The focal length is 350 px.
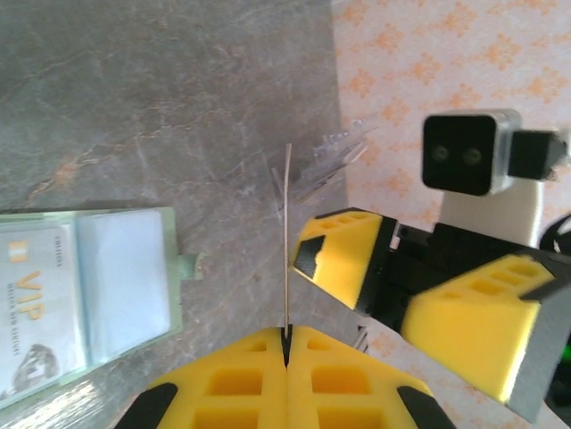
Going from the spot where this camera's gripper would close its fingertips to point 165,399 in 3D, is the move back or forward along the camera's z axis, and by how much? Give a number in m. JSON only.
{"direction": "back", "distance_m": 0.035}

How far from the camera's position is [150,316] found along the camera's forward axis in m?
0.265

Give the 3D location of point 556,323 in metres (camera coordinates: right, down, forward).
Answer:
(0.093, 0.037, 0.118)

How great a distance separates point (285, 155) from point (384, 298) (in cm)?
30.6

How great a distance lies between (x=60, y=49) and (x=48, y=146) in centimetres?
6.3

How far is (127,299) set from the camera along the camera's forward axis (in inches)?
9.73

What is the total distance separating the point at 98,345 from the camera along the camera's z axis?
22.7 cm

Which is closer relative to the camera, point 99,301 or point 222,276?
point 99,301

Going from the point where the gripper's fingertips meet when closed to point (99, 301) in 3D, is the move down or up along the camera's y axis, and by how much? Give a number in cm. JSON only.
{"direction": "down", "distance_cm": 2.2}

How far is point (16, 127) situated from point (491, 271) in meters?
0.249

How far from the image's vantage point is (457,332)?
0.111 metres

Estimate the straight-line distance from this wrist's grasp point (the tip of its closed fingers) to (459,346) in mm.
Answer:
59

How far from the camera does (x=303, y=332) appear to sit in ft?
0.285

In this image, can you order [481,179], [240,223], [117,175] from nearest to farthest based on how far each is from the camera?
[481,179] → [117,175] → [240,223]

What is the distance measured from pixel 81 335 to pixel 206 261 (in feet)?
0.431

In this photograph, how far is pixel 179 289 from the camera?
11.79 inches

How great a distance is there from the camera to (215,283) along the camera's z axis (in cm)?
34.4

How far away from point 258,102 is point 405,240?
27.9cm

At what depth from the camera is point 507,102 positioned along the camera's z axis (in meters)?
0.610

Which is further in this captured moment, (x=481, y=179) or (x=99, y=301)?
(x=99, y=301)

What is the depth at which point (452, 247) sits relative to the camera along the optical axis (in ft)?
0.604

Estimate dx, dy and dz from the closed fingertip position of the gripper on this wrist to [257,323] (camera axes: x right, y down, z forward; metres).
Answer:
(-0.029, 0.090, 0.312)

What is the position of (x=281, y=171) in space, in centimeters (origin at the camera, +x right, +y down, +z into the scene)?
(0.0, -5.9, 47.1)

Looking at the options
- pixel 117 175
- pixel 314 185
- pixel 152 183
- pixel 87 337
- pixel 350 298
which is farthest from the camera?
pixel 314 185

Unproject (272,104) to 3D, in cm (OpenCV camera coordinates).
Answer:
(-1.1, -14.4, 45.6)

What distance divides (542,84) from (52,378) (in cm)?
75.6

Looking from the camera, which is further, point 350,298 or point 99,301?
point 99,301
